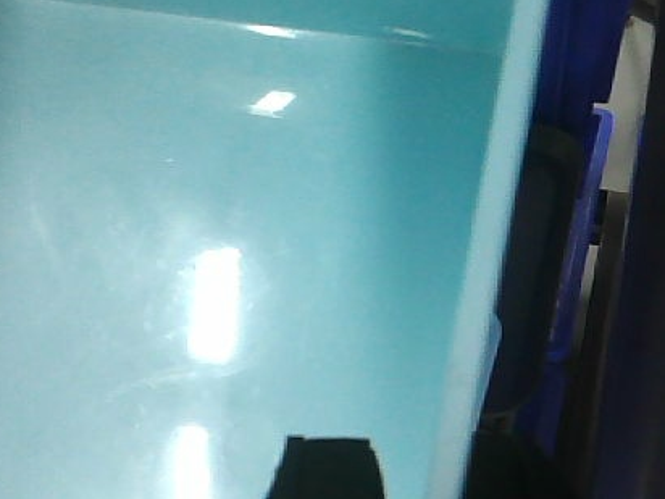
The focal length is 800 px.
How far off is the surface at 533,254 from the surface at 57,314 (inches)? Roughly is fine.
12 inches.

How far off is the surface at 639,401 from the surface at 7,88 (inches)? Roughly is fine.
11 inches.

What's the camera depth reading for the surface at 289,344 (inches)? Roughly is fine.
8 inches.

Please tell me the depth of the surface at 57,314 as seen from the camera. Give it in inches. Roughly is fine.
8 inches.

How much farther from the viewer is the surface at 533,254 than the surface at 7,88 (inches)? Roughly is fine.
9 inches.

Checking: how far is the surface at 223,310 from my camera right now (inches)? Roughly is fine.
8 inches.

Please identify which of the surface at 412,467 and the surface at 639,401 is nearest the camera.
The surface at 412,467.

